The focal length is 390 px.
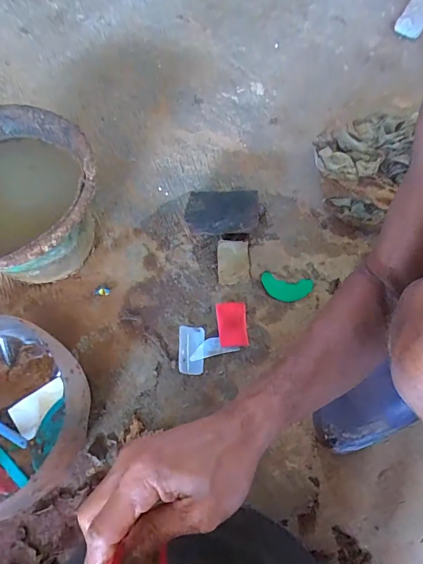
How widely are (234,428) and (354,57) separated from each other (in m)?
0.842

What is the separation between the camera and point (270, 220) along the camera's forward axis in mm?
704

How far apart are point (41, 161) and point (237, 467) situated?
0.567 metres

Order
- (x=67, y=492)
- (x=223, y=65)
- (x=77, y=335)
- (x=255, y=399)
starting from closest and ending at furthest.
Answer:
(x=255, y=399) < (x=67, y=492) < (x=77, y=335) < (x=223, y=65)

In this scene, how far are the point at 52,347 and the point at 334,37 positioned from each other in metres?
0.841

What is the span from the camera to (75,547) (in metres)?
0.484

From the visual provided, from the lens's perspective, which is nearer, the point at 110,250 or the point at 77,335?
the point at 77,335

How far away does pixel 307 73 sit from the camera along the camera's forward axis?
0.835 meters

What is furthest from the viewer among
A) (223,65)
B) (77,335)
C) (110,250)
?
(223,65)

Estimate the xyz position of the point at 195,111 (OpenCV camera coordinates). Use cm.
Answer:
(-3.2, -33.7, 81.3)

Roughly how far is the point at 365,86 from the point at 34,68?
2.253 ft

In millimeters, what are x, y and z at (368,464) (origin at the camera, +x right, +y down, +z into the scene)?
(222, 259, 533)

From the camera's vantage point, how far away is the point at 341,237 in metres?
0.685

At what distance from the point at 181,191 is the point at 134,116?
0.197 metres

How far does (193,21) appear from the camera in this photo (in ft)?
2.906

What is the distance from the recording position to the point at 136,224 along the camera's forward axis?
0.710 metres

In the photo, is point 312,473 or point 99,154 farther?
point 99,154

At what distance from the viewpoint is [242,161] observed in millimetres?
765

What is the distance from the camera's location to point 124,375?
1.932 ft

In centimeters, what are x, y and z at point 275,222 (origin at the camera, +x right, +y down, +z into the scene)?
(11.4, -10.2, 70.1)

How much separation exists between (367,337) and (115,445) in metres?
0.382

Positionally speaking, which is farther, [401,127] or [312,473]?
[401,127]

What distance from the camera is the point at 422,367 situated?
0.641ft
